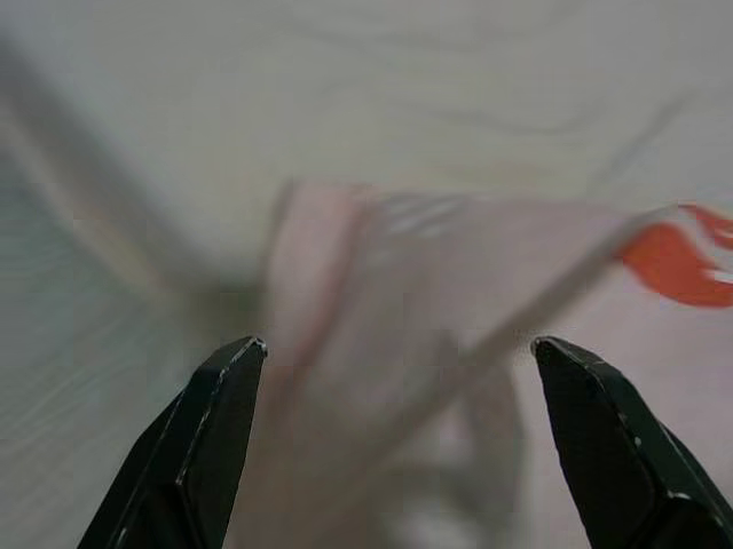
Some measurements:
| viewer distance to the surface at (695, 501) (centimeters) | 6.5 |
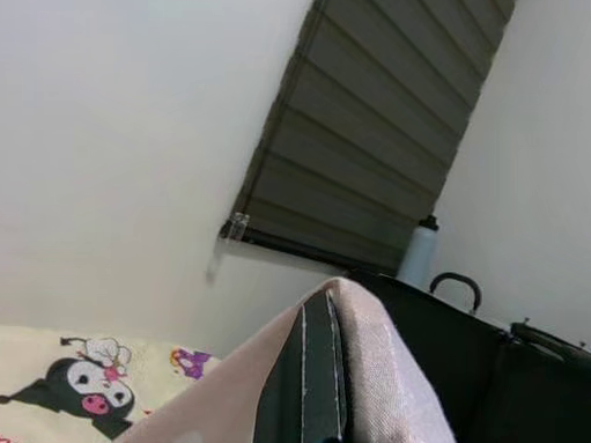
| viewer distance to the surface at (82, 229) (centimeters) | 87.3 |
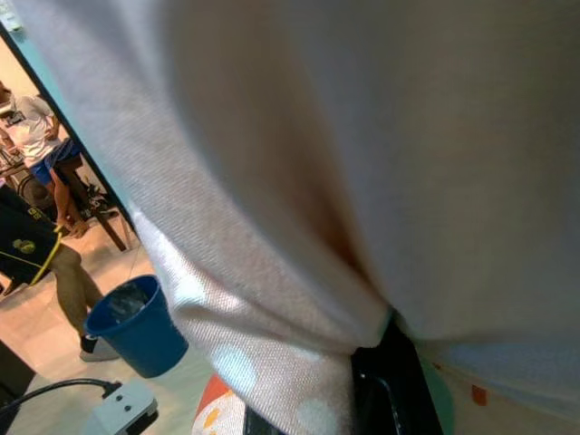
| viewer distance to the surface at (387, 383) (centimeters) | 6.8 |
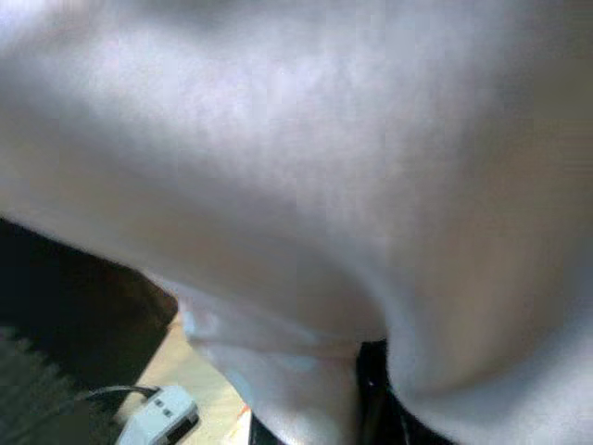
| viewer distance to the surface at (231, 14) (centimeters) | 4.1 |
